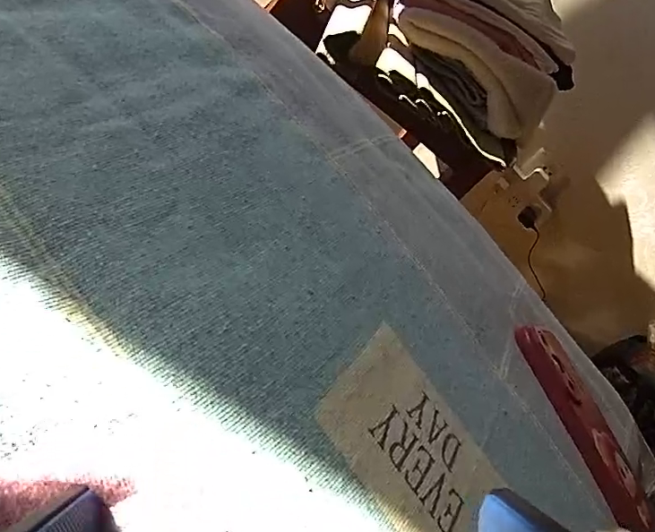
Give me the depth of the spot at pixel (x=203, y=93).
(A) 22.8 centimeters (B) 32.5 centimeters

B

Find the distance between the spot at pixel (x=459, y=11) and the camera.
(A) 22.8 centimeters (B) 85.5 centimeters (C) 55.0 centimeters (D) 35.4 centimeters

B

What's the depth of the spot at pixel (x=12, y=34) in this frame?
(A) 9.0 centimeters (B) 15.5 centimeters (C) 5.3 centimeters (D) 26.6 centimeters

D

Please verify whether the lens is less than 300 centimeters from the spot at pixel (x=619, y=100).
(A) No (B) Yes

B

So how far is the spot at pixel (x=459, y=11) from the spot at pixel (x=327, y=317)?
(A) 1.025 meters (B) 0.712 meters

B

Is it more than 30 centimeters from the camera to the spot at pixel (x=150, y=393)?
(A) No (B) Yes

A

